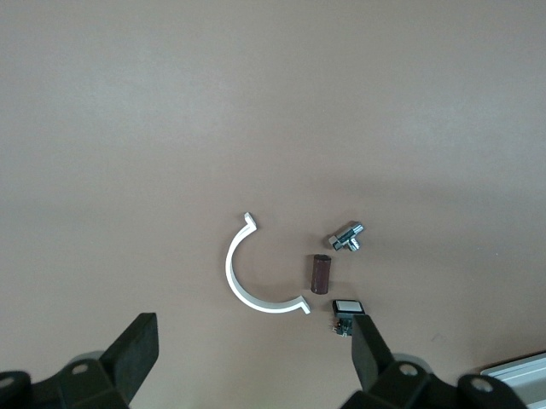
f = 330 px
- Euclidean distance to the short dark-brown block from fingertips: 39 cm
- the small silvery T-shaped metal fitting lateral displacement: Right: 13 cm
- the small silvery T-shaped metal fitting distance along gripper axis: 37 cm
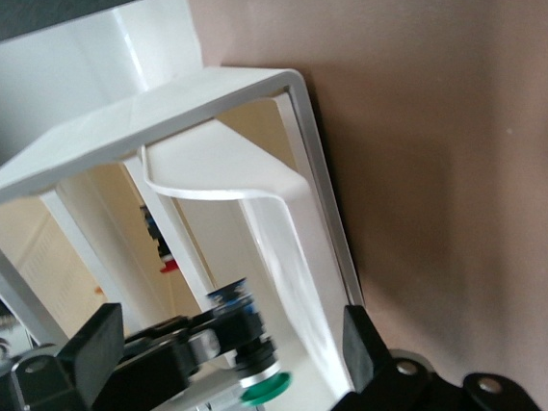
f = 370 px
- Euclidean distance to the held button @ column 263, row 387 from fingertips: 12 cm
